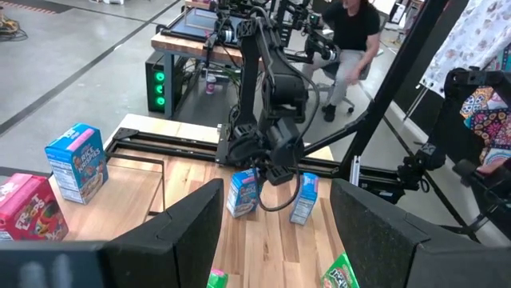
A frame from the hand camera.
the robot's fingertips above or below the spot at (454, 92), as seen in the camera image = Below
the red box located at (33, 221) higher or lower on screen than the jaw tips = Lower
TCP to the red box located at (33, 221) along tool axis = 18.3 cm
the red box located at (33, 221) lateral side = Left
